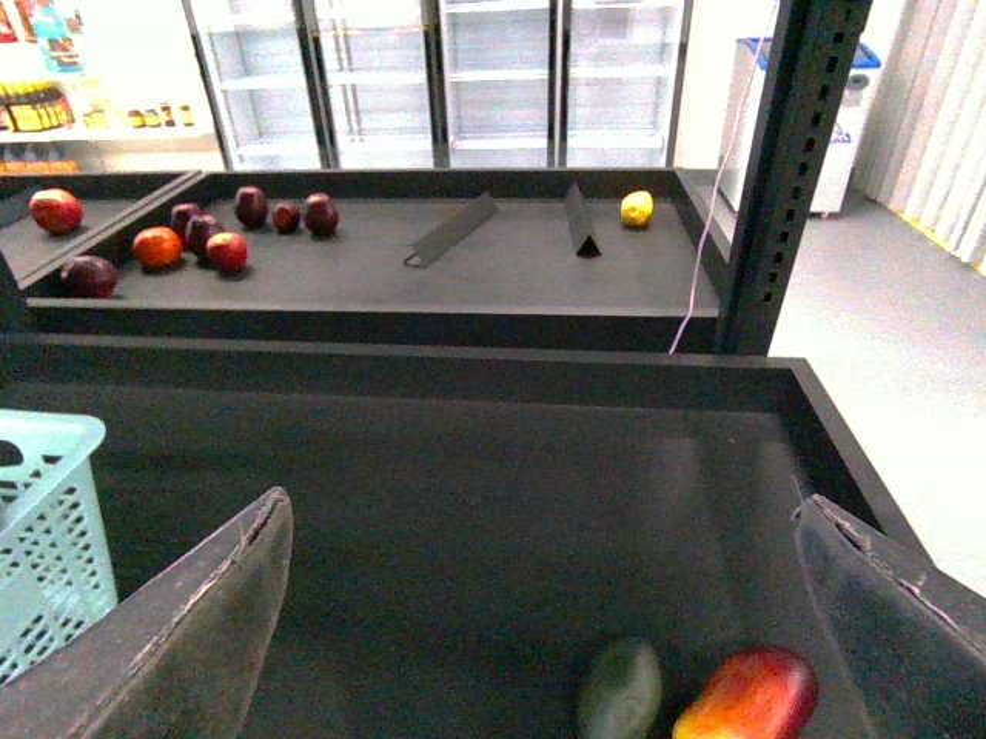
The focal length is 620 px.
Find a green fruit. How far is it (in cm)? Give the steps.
Position in the image: (620, 695)
Edges: (580, 688), (663, 688)
Span in the image = 663 - 580 = 83 px
Real span ≈ 6.0 cm
Depth = focal length * real span / span in the image = 620 * 6.0 / 83 = 44.8 cm
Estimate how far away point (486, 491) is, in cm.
67.5
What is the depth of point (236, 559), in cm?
8.0
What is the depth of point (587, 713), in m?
0.434
